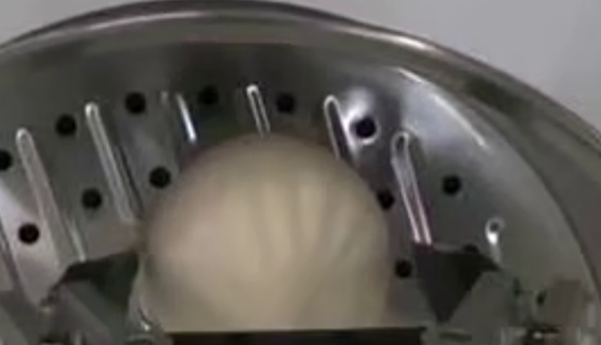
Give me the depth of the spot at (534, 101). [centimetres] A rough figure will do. 18 centimetres
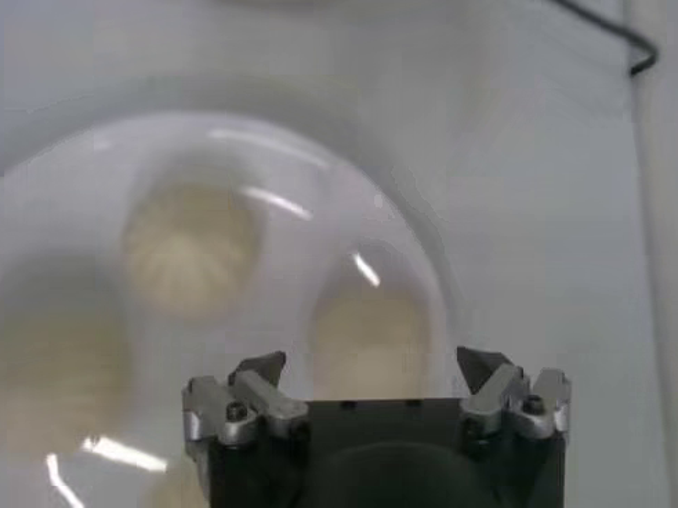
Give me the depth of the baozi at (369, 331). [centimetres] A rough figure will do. 31 centimetres
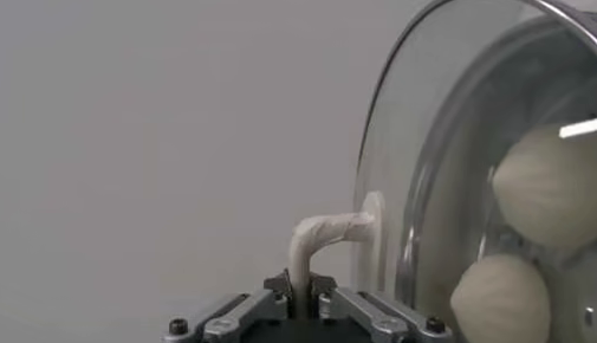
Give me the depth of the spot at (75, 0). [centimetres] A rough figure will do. 54 centimetres
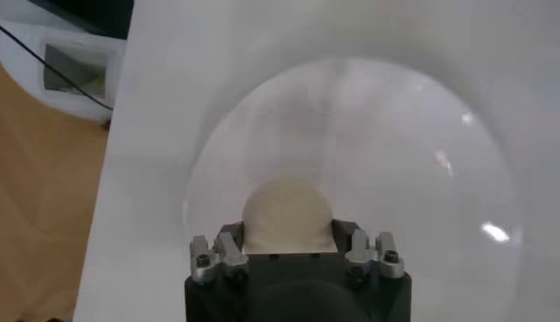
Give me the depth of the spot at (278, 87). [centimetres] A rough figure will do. 27 centimetres
